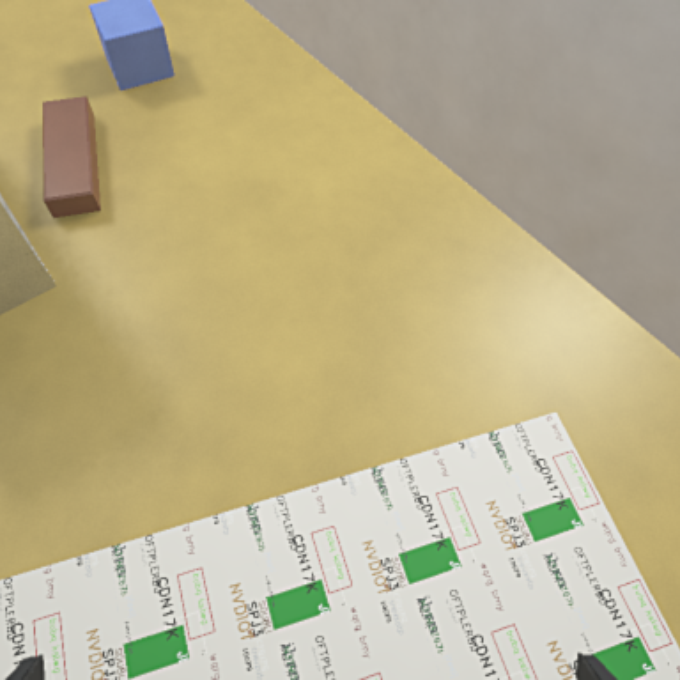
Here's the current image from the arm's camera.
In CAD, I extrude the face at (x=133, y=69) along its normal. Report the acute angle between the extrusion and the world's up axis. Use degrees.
Approximately 90 deg.

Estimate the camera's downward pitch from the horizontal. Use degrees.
Approximately 62 deg.

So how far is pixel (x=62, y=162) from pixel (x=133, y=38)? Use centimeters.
Approximately 9cm.

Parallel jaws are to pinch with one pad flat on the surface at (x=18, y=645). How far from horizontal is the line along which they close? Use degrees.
Approximately 90 deg.

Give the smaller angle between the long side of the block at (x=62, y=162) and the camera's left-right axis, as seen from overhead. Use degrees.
Approximately 76 deg.

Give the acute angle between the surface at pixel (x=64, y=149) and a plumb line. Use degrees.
Approximately 90 deg.

